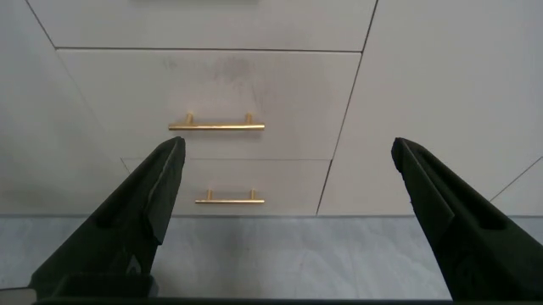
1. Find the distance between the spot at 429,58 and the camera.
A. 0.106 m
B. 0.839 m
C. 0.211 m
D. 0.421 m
D
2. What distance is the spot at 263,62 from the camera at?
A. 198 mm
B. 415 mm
B
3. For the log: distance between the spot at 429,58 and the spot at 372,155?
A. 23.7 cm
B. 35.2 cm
A
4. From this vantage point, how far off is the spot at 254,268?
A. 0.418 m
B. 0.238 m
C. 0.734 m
C
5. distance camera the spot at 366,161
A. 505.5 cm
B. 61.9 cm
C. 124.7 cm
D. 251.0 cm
B
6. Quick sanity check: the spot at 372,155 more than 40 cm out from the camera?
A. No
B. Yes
B
